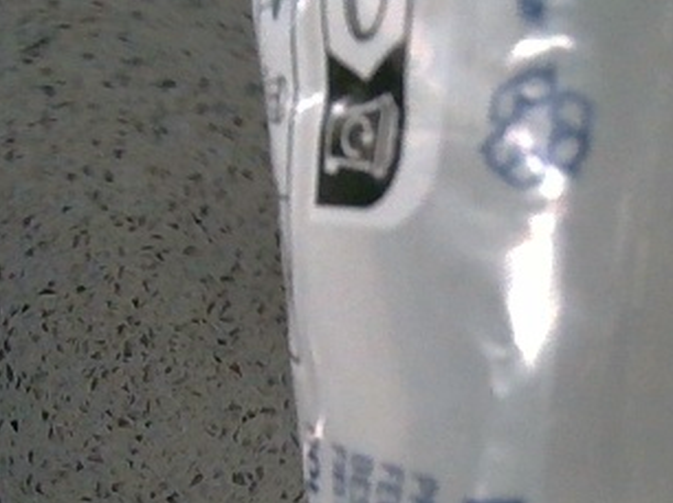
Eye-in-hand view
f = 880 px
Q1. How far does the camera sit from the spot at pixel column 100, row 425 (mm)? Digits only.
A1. 181

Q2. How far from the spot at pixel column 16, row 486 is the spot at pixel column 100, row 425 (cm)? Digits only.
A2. 2.1

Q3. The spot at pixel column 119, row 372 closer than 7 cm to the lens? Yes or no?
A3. no

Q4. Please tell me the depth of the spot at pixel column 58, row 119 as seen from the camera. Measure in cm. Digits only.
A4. 19.8

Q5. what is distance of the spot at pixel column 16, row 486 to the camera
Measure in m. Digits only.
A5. 0.181

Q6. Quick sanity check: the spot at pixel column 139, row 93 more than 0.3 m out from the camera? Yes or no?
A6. no

